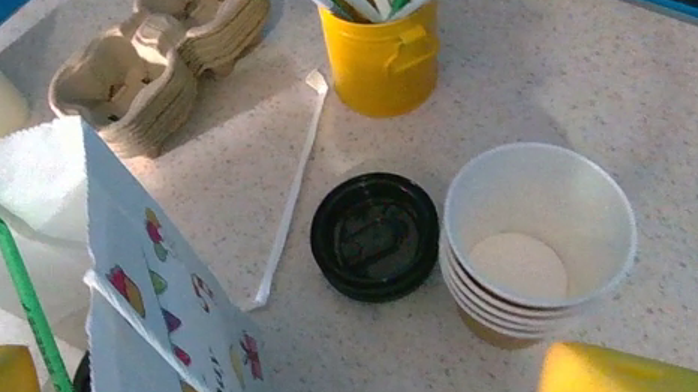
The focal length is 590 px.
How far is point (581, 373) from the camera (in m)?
0.081
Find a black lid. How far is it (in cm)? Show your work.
Pixel: (373, 237)
Edges: (374, 174), (374, 301)
Size in the image = 301 - 174 = 127 px
Real size ≈ 9.2 cm
Distance from the camera = focal length × real size / size in the image = 590 × 9.2 / 127 = 42.7 cm
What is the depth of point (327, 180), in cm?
48.6
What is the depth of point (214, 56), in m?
0.517
